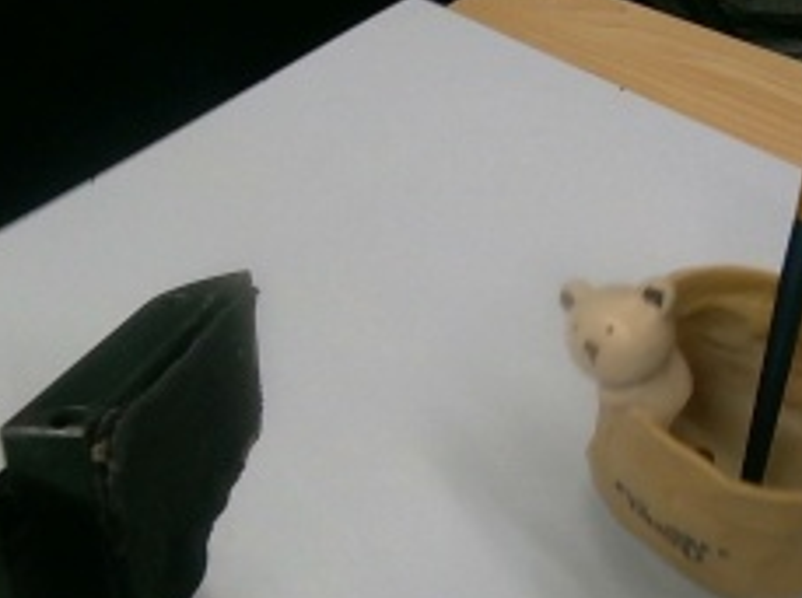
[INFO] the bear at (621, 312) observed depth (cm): 18
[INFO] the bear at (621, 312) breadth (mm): 25
